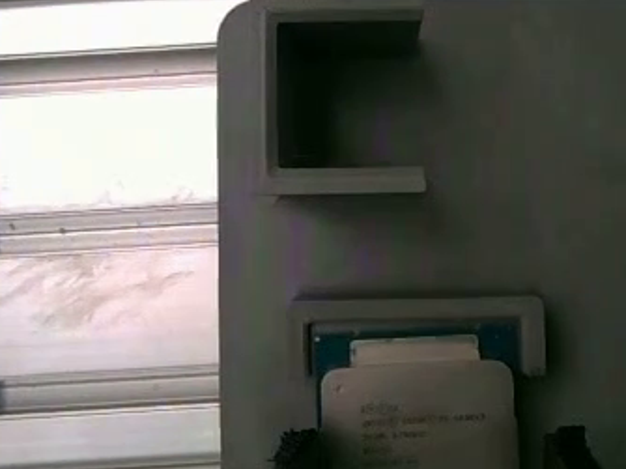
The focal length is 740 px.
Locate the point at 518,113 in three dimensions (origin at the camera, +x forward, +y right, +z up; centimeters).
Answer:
(17.4, 5.0, 2.9)

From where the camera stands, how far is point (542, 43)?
0.567 feet

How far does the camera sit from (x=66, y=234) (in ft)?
0.634

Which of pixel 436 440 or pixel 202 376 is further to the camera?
pixel 202 376

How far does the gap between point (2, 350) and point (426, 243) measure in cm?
10.9

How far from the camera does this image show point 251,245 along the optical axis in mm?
181

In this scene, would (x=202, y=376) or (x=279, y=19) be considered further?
(x=202, y=376)

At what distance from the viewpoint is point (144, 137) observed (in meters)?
0.189

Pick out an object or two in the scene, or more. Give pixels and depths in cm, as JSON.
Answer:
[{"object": "cpu", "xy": [415, 454], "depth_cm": 16.5}]

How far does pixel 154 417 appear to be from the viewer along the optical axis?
7.61 inches

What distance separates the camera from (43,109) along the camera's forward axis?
0.191 m

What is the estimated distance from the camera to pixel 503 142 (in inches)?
6.89

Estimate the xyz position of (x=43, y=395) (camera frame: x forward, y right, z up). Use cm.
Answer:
(19.7, -6.7, -4.0)

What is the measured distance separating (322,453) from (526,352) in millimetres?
50

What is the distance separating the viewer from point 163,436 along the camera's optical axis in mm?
193

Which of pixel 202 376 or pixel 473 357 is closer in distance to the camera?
pixel 473 357

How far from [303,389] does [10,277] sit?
3.13 inches

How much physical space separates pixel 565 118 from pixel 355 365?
77 millimetres
